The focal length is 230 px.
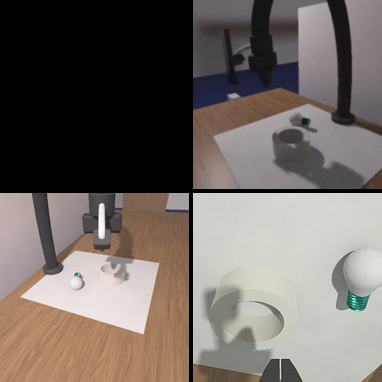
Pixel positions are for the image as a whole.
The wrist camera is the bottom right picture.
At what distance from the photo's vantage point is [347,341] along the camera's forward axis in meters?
0.389

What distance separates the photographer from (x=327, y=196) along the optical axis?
23.5cm

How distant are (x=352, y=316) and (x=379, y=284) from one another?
4.38 inches

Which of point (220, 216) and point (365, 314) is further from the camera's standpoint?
point (365, 314)

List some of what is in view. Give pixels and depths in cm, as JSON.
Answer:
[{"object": "bulb", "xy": [364, 275], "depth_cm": 24.2}]

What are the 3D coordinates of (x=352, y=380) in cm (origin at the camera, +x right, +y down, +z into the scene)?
(13.4, 19.2, 47.4)

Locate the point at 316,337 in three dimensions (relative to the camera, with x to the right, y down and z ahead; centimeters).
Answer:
(4.9, 8.5, 38.1)

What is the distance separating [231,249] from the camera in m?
0.267

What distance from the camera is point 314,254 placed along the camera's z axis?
278 millimetres

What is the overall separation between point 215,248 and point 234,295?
0.064 m

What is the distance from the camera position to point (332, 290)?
12.43 inches

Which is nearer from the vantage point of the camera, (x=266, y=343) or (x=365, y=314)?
(x=266, y=343)

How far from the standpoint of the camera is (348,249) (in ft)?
0.905

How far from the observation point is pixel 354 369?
44.7 cm

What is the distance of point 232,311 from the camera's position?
318 millimetres

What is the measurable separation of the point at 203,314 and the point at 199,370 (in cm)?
16.3

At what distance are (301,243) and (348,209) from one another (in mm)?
62
